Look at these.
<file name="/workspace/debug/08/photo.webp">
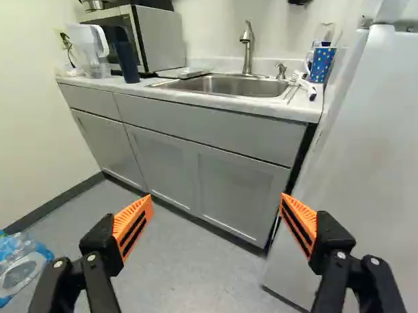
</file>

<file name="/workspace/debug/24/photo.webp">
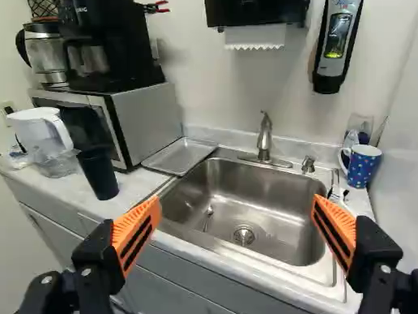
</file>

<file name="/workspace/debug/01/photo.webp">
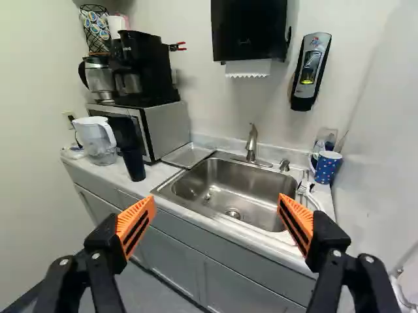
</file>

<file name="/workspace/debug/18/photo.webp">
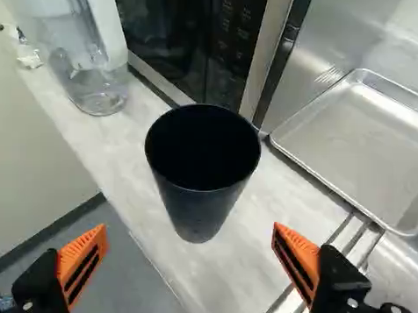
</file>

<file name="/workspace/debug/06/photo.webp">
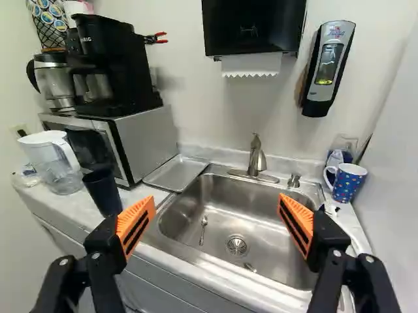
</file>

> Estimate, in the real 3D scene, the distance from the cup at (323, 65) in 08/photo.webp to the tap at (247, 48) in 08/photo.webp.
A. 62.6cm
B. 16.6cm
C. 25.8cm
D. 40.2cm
D.
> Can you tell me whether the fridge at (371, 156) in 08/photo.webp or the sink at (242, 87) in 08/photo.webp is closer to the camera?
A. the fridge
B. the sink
A.
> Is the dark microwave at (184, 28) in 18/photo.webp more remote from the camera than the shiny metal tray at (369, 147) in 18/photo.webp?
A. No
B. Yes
A.
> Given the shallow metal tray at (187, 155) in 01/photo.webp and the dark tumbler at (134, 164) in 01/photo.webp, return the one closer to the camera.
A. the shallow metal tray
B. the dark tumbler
B.
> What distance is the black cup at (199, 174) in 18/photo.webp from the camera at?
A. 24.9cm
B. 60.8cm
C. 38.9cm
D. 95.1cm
A.
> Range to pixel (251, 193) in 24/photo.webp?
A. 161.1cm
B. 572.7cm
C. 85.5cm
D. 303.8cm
C.
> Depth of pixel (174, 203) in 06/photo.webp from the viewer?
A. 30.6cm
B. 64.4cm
B.
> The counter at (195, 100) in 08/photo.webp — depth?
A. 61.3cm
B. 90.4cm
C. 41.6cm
A.
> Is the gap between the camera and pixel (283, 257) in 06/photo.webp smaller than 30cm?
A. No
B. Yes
A.
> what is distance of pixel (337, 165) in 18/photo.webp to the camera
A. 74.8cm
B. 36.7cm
B.
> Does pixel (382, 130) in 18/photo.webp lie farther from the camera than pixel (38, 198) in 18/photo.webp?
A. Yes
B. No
B.
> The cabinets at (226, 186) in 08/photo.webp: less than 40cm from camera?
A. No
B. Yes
A.
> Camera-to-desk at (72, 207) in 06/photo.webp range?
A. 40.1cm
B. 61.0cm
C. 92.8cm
B.
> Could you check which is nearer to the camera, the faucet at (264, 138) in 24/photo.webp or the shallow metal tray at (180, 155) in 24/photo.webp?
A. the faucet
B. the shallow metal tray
A.
